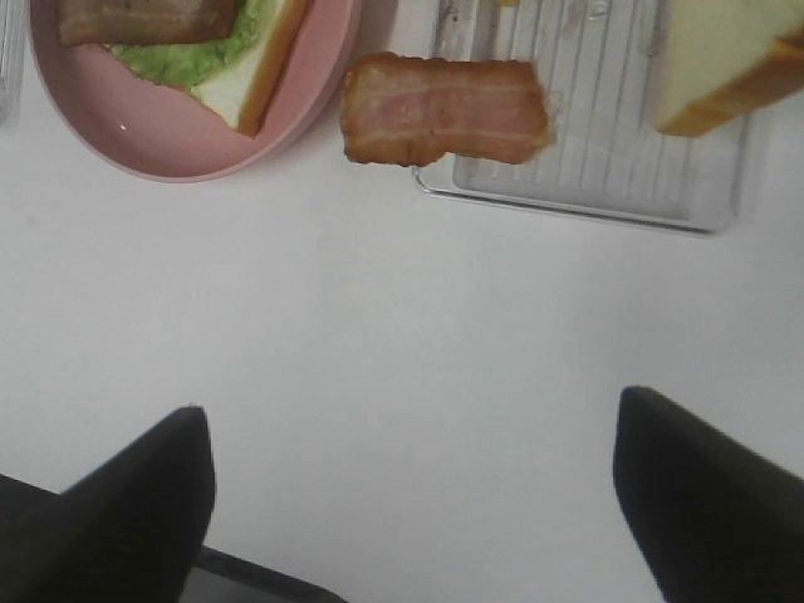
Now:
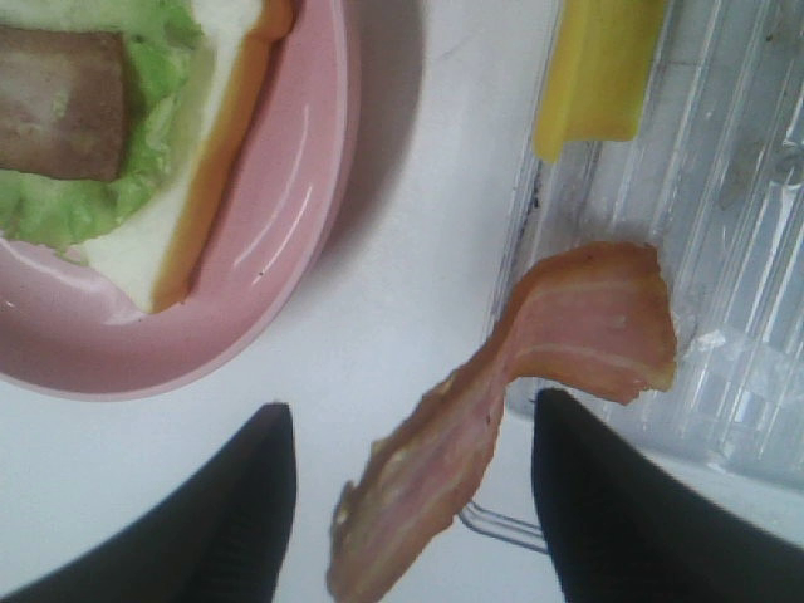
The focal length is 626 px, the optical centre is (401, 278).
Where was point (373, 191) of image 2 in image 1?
hidden
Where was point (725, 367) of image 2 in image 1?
[579, 134]
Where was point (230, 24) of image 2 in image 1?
out of view
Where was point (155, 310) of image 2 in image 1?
[239, 129]
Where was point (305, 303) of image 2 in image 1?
[330, 132]
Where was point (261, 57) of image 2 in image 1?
out of view
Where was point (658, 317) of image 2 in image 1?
[535, 100]
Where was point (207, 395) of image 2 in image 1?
[264, 205]
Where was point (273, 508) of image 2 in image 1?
on the gripper
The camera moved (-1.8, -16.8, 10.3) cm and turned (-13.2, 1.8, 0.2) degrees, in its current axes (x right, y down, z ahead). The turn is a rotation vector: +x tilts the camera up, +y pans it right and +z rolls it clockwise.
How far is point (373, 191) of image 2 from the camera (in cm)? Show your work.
Match in image 1: hidden, so can't triangulate
Depth by eye ≈ 20.2 cm
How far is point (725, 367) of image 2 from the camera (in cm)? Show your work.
Match in image 1: (579, 134)
Lens distortion: small
Corrected for the turn = (579, 134) rotated by (13.2, -1.8, -0.2) degrees = (571, -28)
Shift in y = -28 - 367 = -395 px
Pixels from centre = -28 - 278 = -306 px
Depth = (focal length * move down - pixels from centre * move ahead) / shift = (626 * (-16.8) - (-306) * 10.3) / (-395) = (-10516.8 - (-3151.8)) / (-395) = -7365 / (-395) = 18.6 cm
